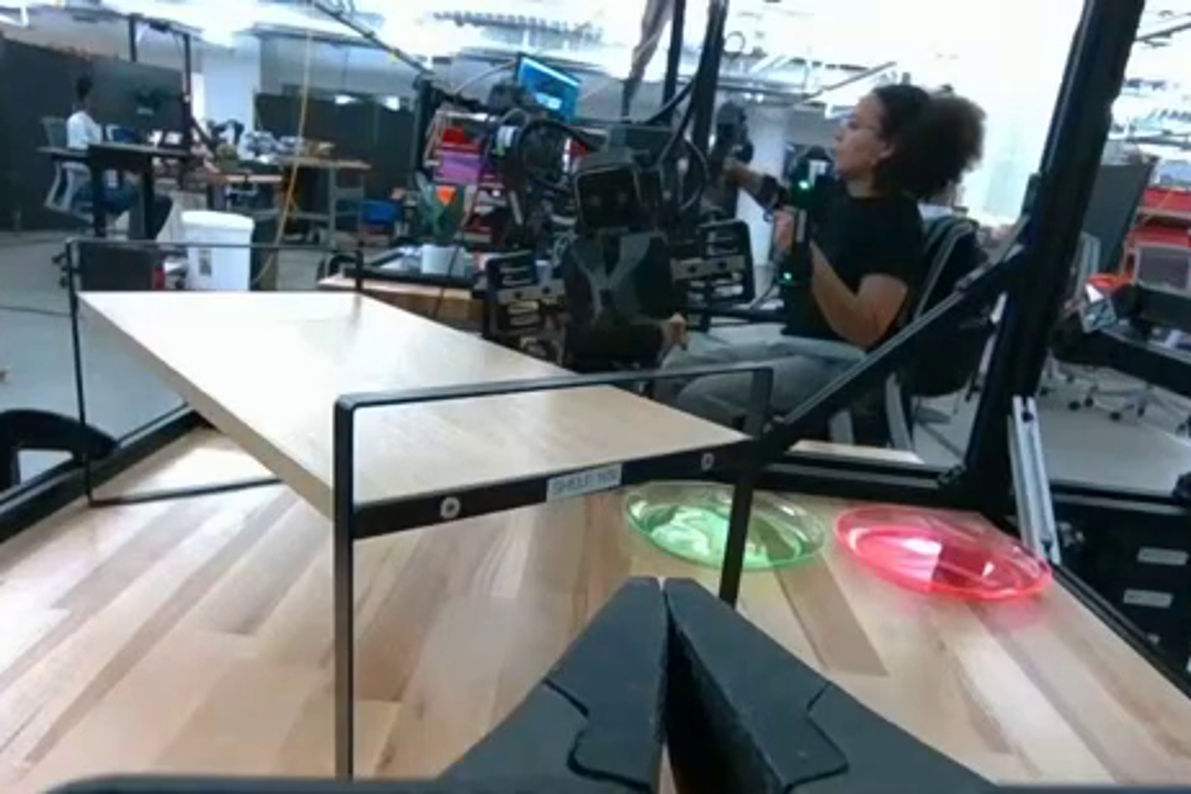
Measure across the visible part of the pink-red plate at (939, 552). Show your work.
Physical size ~ 16.6 cm
Opposite edges: (836, 534), (1050, 570)
Apparent size = sqrt((1050 - 836)**2 + (570 - 534)**2) = 217 px
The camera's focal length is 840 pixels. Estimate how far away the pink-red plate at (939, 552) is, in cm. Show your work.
Distance from the camera = focal length * physical size / apparent size = 840 * 16.6 / 217 = 64.3 cm
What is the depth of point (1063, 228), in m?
0.701
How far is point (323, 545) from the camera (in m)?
0.569
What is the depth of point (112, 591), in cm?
48.2
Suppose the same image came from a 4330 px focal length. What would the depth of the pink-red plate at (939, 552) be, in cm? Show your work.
Distance from the camera = focal length * physical size / apparent size = 4330 * 16.6 / 217 = 331.2 cm
